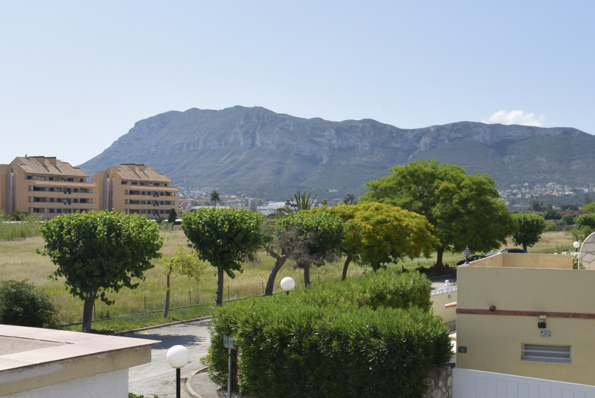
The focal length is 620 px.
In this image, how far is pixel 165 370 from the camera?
19.3 meters

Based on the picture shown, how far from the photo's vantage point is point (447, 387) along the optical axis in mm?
11111

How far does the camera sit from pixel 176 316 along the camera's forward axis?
29038mm

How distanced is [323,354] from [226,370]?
3.38 metres

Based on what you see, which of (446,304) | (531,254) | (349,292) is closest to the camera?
(349,292)

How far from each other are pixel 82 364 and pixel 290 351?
778 cm

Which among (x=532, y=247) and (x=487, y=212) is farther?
(x=532, y=247)

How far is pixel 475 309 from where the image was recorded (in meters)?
14.2

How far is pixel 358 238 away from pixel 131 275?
1661 centimetres

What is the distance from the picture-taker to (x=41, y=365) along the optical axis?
4.51m

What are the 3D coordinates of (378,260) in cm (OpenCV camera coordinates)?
(513, 388, 3893)

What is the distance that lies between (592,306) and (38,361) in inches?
479

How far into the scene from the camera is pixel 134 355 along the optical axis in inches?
204

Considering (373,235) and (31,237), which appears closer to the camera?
(373,235)

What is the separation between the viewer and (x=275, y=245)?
1364 inches

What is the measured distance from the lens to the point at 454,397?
1131 centimetres

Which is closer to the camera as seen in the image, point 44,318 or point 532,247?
point 44,318

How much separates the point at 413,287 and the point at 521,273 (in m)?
4.08

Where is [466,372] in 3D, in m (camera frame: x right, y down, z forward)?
(3.15, 3.24, 11.29)

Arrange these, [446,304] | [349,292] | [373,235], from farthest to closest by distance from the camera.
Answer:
1. [373,235]
2. [446,304]
3. [349,292]

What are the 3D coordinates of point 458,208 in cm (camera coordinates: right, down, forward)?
(1282, 75, 4888)

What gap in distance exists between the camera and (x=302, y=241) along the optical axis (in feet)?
111

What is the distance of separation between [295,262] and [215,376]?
1031 inches
